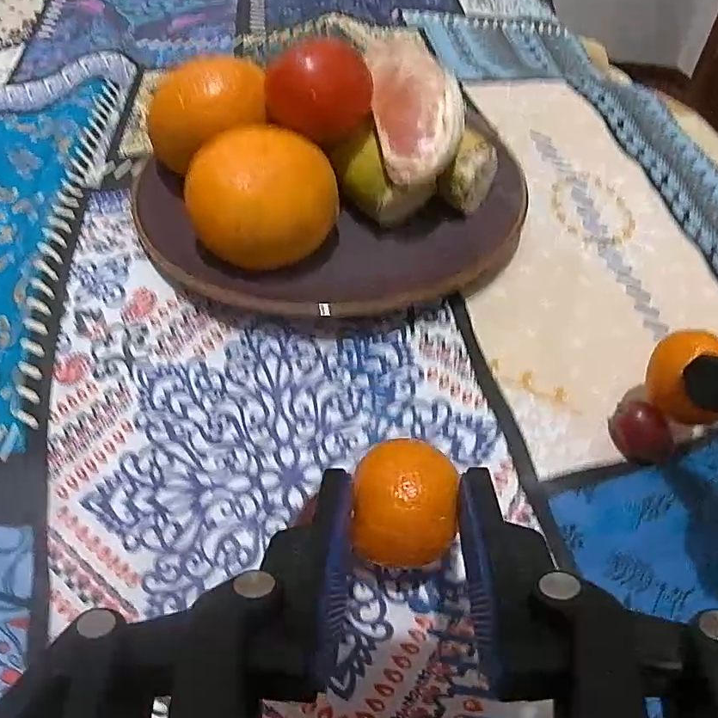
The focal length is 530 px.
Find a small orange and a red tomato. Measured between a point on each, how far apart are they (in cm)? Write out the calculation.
Small orange: pixel (407, 504), depth ≈ 12.6 cm
Red tomato: pixel (319, 89), depth ≈ 19.8 cm
Difference in the image plane ≈ 15.0 cm
Depth difference = 19.8 - 12.6 = 7.2 cm
Total distance = √(difference in the image plane² + depth difference²) = √(15.0² + 7.2²) = 16.6 cm
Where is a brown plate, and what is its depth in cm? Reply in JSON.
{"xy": [409, 279], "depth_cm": 21.6}
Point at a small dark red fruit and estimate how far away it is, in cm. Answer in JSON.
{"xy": [643, 431], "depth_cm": 18.2}
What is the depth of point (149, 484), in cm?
16.1
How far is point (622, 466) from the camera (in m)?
0.19
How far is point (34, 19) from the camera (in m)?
0.32
